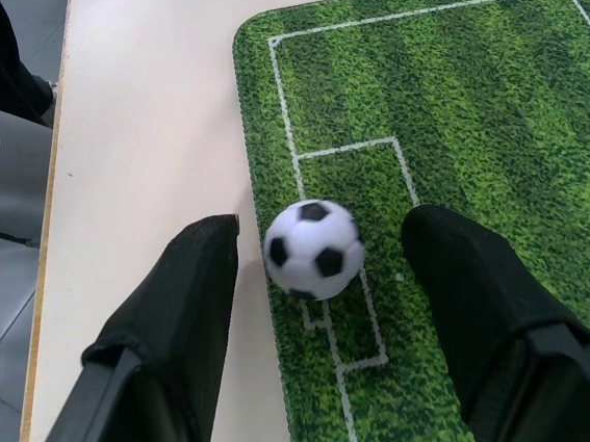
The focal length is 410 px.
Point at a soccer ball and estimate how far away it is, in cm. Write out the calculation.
Position in the image: (313, 244)
Opposite edges: (278, 285), (349, 213)
Size in pixels = √((349 - 278)² + (285 - 213)²) = 101 px
Real size ≈ 2.2 cm
Distance from the camera = focal length · real size / size in pixels = 410 · 2.2 / 101 = 8.9 cm
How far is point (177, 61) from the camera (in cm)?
13.8
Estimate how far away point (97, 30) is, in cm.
14.8
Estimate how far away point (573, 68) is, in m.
0.130
